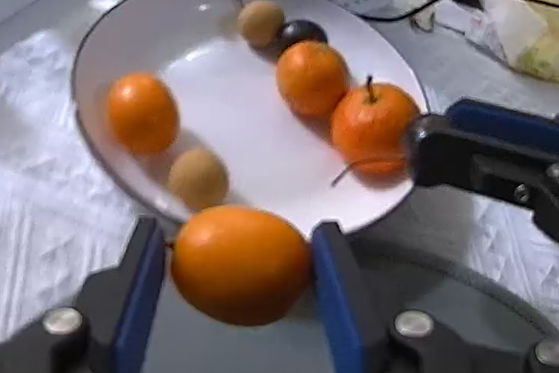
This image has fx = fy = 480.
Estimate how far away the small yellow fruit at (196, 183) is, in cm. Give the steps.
Real span ≈ 2.2 cm
Edges: (182, 200), (218, 158)
Span in pixels = √((218 − 182)² + (200 − 158)²) = 55 px
Distance = focal length × real span / span in pixels = 480 × 2.2 / 55 = 19.2 cm
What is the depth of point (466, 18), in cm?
35.0
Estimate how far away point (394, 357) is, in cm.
7.4
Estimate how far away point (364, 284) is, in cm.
9.1
